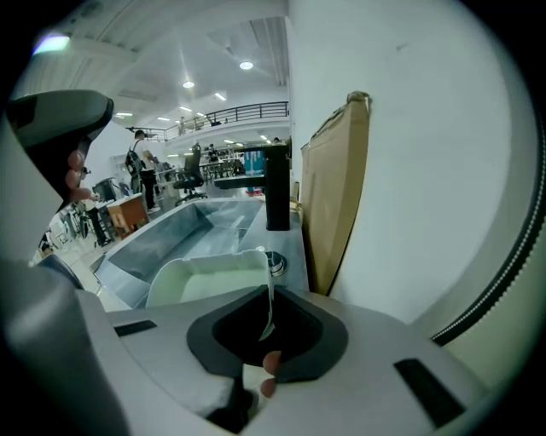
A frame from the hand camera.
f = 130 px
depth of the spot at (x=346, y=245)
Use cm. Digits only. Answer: 13.1
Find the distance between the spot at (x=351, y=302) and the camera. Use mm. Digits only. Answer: 103
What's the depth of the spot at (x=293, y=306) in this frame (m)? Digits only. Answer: 0.079
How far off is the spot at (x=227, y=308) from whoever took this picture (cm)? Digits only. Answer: 6.8
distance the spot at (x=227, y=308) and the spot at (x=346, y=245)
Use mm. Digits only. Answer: 130
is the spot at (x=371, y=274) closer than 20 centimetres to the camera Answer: Yes
